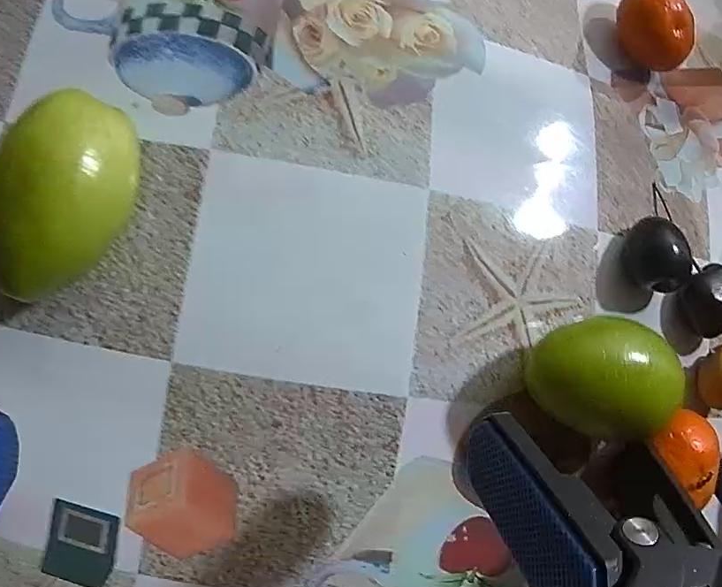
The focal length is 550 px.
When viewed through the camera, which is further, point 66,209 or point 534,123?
point 534,123

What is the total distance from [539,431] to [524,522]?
0.077 m

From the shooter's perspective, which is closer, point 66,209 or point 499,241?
point 66,209

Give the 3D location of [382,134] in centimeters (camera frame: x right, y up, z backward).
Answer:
(0.8, 4.9, -16.4)

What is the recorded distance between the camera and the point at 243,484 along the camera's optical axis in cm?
14.0

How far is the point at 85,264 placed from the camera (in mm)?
116

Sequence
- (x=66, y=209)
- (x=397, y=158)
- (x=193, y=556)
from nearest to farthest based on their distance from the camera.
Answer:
(x=66, y=209), (x=193, y=556), (x=397, y=158)

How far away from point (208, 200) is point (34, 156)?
0.176 ft

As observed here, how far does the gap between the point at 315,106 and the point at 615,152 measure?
11.6 cm

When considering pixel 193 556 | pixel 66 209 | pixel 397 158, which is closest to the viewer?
pixel 66 209

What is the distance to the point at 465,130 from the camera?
171mm

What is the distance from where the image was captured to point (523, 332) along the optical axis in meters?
0.167

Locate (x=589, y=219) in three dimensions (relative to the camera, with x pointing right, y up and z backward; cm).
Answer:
(8.2, 2.4, -18.0)

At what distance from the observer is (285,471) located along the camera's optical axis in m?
0.143

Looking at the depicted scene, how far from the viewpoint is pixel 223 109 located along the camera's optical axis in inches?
5.97

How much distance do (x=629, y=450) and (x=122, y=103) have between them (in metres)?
0.194

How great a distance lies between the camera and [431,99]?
169 millimetres

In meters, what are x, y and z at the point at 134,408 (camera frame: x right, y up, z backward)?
(-0.060, -0.032, -0.135)

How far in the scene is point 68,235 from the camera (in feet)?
0.355

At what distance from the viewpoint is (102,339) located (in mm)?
135

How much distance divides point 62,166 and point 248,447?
3.45 inches

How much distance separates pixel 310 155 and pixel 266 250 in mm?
32
